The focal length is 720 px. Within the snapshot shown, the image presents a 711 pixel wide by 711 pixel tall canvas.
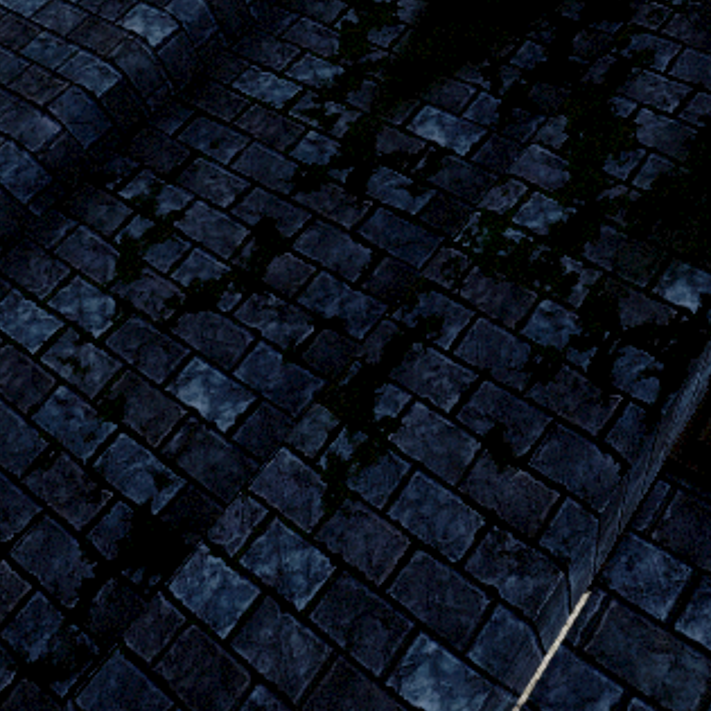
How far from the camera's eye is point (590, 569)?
8.41ft

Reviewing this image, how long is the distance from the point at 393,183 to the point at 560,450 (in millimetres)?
1559

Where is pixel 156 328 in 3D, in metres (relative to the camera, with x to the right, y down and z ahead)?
(-0.78, -0.11, 3.18)

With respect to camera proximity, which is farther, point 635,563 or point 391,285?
point 391,285

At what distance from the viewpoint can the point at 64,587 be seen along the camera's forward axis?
2739 millimetres

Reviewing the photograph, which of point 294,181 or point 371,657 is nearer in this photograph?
point 371,657

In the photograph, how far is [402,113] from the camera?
11.1 feet

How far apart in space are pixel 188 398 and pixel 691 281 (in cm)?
193

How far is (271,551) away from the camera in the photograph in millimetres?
2266

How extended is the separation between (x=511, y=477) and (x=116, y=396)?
1677mm

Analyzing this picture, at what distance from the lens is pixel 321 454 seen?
7.77ft

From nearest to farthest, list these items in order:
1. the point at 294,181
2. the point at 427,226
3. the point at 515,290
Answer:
the point at 515,290 < the point at 427,226 < the point at 294,181

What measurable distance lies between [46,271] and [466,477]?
2.24 m

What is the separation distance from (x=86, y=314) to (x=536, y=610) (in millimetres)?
2268

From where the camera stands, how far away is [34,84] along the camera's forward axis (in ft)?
12.0

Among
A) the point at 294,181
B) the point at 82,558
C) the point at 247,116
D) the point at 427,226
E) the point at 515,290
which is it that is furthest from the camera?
the point at 247,116

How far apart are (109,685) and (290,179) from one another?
83.7 inches

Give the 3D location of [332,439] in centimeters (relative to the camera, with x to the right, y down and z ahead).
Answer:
(-5, 27, 238)

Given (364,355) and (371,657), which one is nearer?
(371,657)

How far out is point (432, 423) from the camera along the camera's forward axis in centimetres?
231

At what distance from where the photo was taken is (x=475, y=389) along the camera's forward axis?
232 cm

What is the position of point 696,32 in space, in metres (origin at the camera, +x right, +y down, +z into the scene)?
(1.41, -1.33, 2.78)

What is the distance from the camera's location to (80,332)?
3.28 metres
